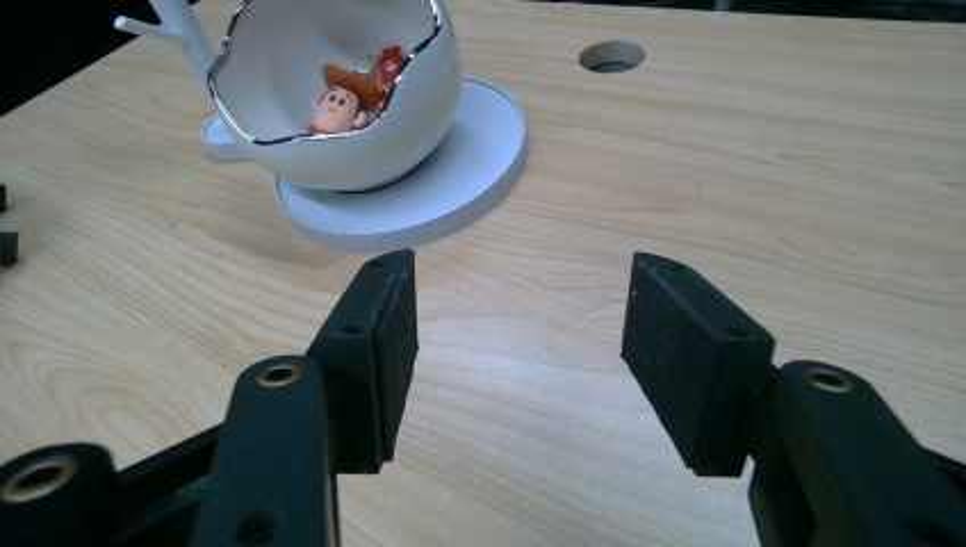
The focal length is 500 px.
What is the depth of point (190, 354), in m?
0.258
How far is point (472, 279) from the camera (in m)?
0.260
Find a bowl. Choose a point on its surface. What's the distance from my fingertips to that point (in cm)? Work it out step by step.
Where the fingertips would meet: at (521, 302), depth: about 11.2 cm
Bowl: at (290, 37), depth: about 30.8 cm
Forward = object depth - fingertip depth = 30.8 - 11.2 = 19.6 cm
Right of the fingertips: about -12.9 cm
Down from the fingertips: about -15.4 cm
Straight-line distance = sqrt(forward^2 + right^2 + down^2) = sqrt(19.6^2 + (-12.9)^2 + (-15.4)^2) = 28.1 cm
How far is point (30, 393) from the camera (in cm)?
25.9
